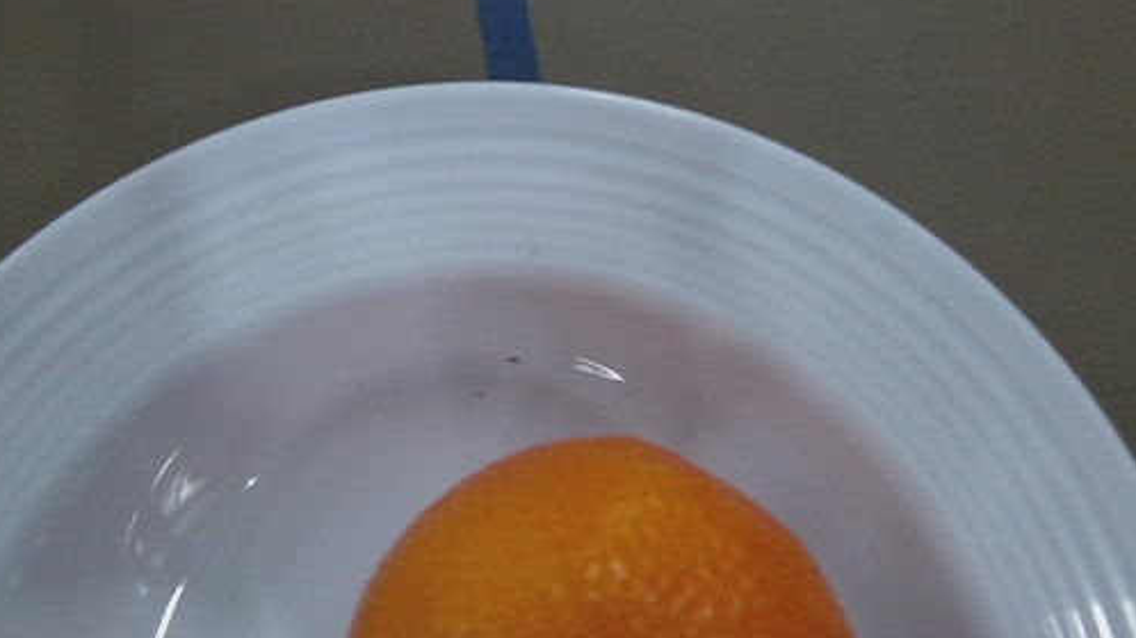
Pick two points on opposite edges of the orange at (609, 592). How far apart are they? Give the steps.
Actual span ≈ 6.3 cm
Opposite edges: (366, 592), (831, 592)
Span in the image = 831 - 366 = 465 px
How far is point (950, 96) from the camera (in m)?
0.204
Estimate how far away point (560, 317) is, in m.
0.168
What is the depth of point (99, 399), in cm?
15.9
